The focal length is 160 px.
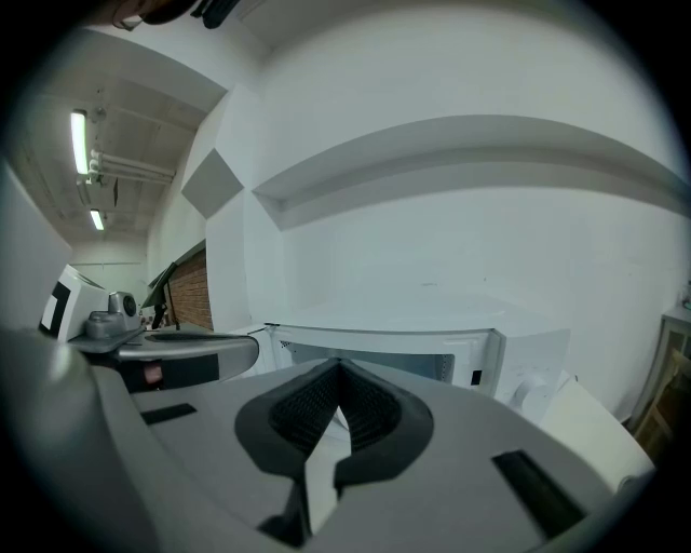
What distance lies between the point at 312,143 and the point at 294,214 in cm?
30.9

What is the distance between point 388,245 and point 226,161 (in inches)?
26.94

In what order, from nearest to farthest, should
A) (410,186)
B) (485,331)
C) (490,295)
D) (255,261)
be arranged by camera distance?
(485,331)
(490,295)
(410,186)
(255,261)

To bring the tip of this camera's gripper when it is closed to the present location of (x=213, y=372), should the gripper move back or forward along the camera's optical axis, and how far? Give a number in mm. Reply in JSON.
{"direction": "back", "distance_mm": 21}

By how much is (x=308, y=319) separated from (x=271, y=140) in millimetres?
730

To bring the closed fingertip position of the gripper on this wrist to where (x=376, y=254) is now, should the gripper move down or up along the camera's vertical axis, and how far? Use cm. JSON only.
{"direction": "up", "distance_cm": 12.5}

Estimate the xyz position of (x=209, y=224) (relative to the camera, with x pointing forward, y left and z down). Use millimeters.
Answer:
(674, 700, -267)

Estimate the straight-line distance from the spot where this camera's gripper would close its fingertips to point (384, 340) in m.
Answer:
0.108

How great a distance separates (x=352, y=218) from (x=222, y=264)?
58.1 cm

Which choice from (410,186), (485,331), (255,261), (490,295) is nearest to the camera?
(485,331)

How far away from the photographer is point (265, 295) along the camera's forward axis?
1.975 ft

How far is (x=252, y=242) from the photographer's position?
1.865 ft

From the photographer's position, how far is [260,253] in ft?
1.978

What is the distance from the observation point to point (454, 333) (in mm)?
161

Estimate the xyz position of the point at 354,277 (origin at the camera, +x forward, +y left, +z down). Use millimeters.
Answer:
(568, -30, 4)

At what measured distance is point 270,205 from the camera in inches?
26.04

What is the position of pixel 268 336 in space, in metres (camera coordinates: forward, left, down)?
(0.259, 0.136, 0.105)

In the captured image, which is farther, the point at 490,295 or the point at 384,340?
the point at 490,295

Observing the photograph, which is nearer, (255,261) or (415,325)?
(415,325)

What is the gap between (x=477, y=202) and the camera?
39.7 centimetres

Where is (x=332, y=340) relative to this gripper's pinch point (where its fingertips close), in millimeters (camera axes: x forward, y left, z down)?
(118, 13, 40)

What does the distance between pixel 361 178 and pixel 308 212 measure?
9.92 inches

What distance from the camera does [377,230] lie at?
1.744 ft

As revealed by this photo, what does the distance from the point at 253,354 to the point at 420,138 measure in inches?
24.83

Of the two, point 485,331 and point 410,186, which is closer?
point 485,331

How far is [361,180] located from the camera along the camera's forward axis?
547 mm

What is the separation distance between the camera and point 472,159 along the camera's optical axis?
38.8cm
